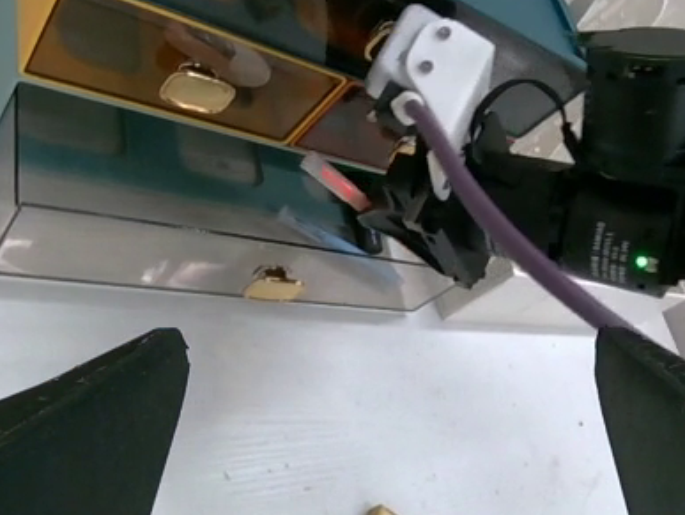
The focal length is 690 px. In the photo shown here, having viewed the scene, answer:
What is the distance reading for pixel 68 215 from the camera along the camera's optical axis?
1.181 feet

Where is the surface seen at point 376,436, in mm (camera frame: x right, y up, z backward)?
(25, -131, -505)

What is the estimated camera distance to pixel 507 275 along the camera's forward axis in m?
0.562

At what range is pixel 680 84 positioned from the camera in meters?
0.272

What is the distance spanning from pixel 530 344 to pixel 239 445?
349mm

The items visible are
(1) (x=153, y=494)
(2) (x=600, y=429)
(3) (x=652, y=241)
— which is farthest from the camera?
(2) (x=600, y=429)

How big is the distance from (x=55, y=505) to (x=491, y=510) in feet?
1.617

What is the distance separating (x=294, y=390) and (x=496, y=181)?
0.729 ft

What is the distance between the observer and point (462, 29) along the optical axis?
304mm

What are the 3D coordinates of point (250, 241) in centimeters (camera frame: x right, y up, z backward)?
(-5.4, 0.9, -41.9)

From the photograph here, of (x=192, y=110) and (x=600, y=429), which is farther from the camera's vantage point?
(x=600, y=429)

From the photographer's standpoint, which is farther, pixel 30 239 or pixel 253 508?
pixel 253 508

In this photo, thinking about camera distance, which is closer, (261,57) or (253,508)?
(261,57)

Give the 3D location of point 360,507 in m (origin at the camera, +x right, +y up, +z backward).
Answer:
(0.012, -0.169, -0.468)

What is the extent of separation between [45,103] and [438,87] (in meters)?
0.295

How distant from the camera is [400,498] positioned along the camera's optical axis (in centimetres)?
49.2

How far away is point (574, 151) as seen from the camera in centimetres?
31.3

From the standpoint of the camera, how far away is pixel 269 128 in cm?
44.8

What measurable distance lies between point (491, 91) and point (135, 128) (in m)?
0.251

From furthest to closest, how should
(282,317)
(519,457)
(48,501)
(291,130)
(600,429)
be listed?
(600,429) > (519,457) > (282,317) > (291,130) > (48,501)

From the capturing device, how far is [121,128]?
500 millimetres

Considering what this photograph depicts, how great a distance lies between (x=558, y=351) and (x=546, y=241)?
40.9cm

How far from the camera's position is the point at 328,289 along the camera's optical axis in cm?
51.8
